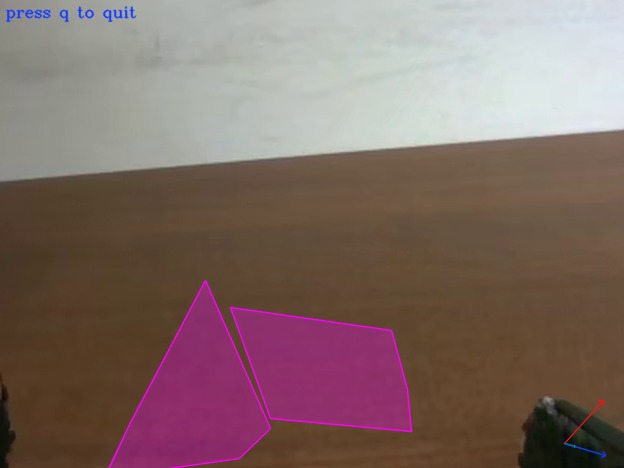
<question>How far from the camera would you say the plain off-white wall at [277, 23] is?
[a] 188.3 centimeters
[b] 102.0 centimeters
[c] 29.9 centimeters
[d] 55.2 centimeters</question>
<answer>[d] 55.2 centimeters</answer>
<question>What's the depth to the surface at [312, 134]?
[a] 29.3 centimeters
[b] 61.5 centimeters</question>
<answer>[b] 61.5 centimeters</answer>
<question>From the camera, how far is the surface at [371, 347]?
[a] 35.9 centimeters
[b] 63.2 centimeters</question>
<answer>[a] 35.9 centimeters</answer>
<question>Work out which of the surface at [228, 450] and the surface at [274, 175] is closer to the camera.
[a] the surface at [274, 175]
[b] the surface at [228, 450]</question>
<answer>[b] the surface at [228, 450]</answer>
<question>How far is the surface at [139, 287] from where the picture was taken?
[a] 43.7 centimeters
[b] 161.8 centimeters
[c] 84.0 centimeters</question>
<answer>[a] 43.7 centimeters</answer>
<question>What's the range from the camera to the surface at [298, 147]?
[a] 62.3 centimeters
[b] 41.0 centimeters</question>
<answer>[a] 62.3 centimeters</answer>
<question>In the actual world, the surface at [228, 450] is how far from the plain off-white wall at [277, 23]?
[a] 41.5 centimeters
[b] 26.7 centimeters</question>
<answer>[a] 41.5 centimeters</answer>
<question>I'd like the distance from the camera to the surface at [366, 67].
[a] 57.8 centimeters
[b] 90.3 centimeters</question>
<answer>[a] 57.8 centimeters</answer>
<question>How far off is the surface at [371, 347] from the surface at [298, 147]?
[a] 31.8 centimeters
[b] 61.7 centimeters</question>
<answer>[a] 31.8 centimeters</answer>
